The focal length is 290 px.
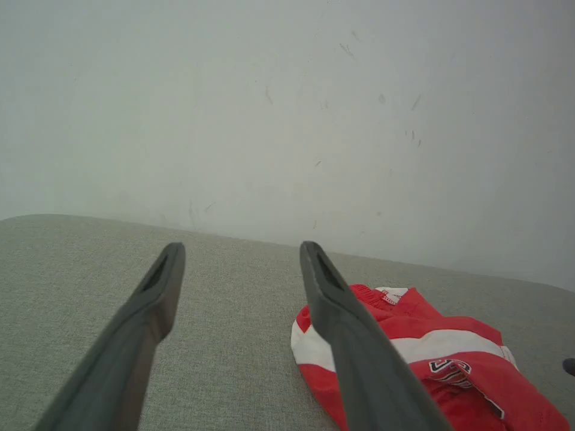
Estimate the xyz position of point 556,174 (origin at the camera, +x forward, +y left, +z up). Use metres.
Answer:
(0.639, -0.544, 0.083)

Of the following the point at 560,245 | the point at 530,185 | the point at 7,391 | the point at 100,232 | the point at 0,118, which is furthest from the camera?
the point at 560,245

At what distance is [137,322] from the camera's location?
6.8 cm

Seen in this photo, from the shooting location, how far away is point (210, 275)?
1.170 ft

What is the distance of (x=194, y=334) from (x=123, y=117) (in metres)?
0.442

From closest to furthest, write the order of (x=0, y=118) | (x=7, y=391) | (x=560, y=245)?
(x=7, y=391)
(x=0, y=118)
(x=560, y=245)

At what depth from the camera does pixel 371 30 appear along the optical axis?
0.497 meters

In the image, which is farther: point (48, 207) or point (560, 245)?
point (560, 245)

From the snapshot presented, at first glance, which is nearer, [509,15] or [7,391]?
[7,391]

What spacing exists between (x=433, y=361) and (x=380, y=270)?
0.256 m

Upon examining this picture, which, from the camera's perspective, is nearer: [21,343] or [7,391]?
[7,391]

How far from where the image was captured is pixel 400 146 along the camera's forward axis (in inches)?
23.06

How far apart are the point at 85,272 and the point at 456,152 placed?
0.651 metres

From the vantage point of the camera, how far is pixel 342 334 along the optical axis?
0.074 m

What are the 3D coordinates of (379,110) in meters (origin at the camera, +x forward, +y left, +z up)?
(0.553, -0.165, 0.191)

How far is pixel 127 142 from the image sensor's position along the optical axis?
21.02 inches

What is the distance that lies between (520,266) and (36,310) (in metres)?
0.909

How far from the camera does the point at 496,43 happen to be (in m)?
0.524

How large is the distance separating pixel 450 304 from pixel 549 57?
0.481 m

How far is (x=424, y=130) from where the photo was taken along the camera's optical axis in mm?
577

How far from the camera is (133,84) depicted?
1.620 feet

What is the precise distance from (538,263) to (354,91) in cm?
60.0

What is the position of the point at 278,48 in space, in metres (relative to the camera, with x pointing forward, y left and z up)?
(0.494, 0.015, 0.283)
